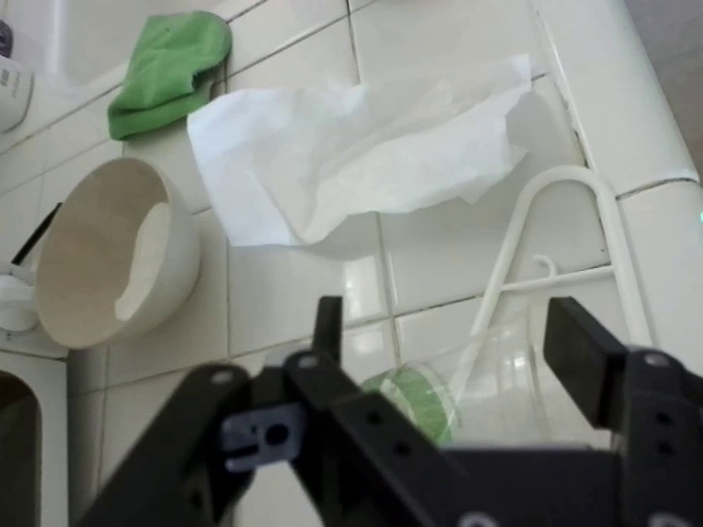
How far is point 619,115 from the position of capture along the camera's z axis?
0.267 meters

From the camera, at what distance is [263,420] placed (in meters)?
0.113

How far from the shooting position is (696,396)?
11.3 cm

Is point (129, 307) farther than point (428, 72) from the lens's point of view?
Yes

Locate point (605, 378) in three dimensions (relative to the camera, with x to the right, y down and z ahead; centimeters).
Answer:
(6.2, 2.8, 13.1)

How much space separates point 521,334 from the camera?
0.256 metres

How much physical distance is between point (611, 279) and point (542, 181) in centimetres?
6.1

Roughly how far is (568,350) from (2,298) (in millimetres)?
336

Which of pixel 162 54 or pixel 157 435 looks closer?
pixel 157 435

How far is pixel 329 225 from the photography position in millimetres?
302

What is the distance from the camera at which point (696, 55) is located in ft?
3.892

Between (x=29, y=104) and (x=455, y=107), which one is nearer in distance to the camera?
(x=455, y=107)

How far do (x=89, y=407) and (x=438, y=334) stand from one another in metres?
0.262

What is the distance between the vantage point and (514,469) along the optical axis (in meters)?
0.091

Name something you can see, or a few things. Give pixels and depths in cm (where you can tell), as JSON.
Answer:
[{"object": "clear container", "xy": [501, 373]}, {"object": "crumpled white paper towel", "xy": [354, 158], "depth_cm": 32.4}, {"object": "white hanger", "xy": [616, 235]}]

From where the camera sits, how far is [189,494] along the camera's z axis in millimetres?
85

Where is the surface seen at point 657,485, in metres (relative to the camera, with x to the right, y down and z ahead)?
(0.043, 0.031, 0.076)
